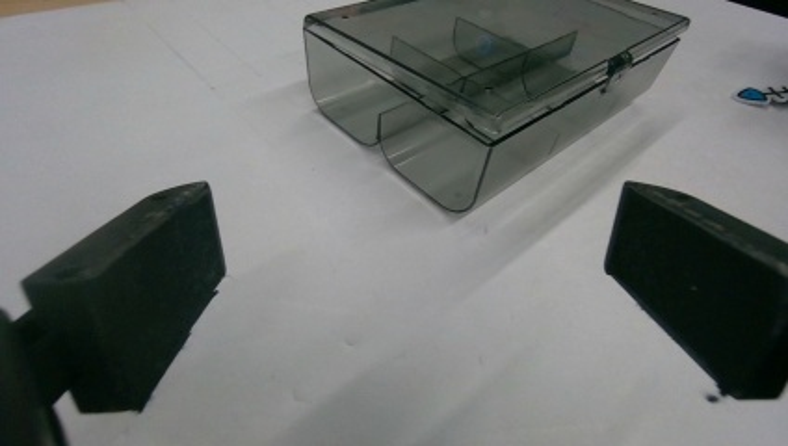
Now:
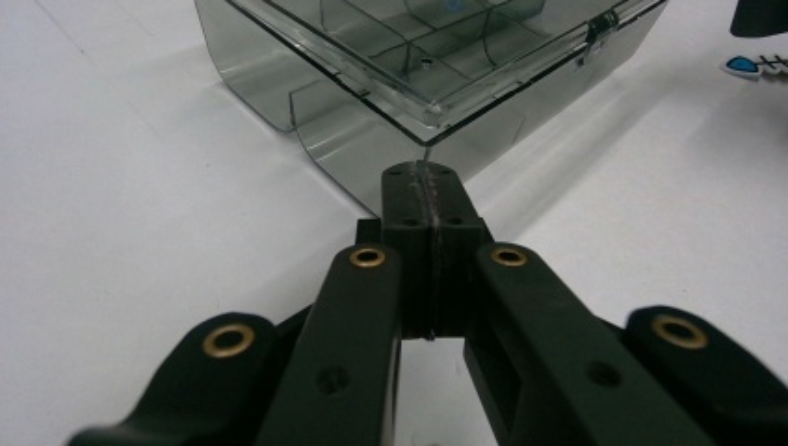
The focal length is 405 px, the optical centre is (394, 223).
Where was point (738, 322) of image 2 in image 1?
hidden
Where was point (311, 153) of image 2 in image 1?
[391, 160]
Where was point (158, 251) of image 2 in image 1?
[284, 227]
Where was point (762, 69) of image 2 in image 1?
[771, 98]
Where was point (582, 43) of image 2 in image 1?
[603, 76]
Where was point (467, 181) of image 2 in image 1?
[512, 184]
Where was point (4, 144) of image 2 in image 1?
[169, 152]
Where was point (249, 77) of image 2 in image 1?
[342, 103]
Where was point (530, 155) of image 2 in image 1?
[563, 165]
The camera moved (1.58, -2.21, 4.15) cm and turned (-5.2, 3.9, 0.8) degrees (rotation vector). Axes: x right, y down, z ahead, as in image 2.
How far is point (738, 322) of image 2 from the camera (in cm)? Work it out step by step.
Same point in image 1: hidden, so can't triangulate
Depth by eye ≈ 14.0 cm
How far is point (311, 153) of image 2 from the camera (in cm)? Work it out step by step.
Same point in image 1: (391, 160)
Lens distortion: small
Corrected for the turn = (391, 160) rotated by (5.2, -3.9, -0.8) degrees = (362, 122)
Shift in x = 362 - 311 = 51 px
Pixels from centre = 362 - 394 = -32 px
Depth = (focal length × move right - pixels from centre × move ahead) / shift = (405 × 1.58 - (-32) × 4.15) / 51 = (639.9 - (-132.8)) / 51 = 772.7 / 51 = 15.2 cm
